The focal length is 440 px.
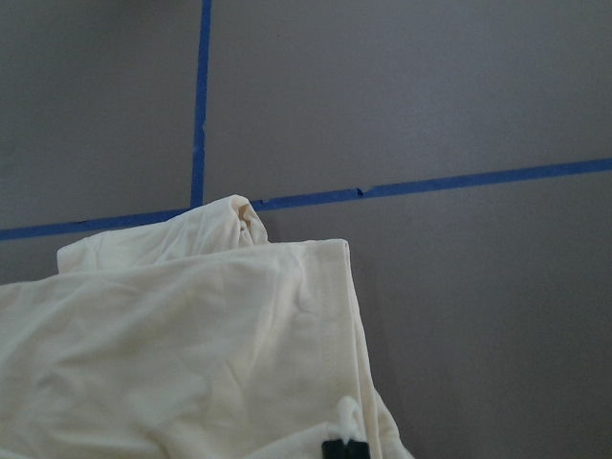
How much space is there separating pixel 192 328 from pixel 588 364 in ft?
0.793

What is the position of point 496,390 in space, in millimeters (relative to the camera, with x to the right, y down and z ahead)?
(112, 96, 261)

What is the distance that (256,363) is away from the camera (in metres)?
0.268

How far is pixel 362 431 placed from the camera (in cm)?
23.7

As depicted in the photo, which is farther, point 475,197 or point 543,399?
point 475,197

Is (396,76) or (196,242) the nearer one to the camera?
(196,242)

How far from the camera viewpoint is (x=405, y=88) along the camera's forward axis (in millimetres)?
381

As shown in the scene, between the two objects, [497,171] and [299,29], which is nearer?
[497,171]

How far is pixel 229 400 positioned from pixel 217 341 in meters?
0.035

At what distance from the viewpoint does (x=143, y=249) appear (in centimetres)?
31.4

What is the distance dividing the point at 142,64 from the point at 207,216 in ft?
0.689

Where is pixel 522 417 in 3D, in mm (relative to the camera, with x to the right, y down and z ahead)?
(123, 108, 252)

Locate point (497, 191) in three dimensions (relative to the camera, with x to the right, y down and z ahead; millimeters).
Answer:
(139, -27, 324)

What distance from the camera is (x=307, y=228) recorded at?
0.322 m

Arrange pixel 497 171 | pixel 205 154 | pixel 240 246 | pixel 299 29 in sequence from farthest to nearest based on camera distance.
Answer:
pixel 299 29
pixel 205 154
pixel 497 171
pixel 240 246

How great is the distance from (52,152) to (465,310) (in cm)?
35.7

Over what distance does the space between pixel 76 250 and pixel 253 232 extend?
12.5 cm

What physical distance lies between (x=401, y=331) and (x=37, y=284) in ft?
0.838

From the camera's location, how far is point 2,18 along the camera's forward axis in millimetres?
486

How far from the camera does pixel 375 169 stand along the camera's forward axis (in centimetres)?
34.3

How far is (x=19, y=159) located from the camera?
38.2 centimetres

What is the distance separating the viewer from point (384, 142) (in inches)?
13.99

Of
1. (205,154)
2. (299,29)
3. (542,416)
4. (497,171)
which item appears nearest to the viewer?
(542,416)
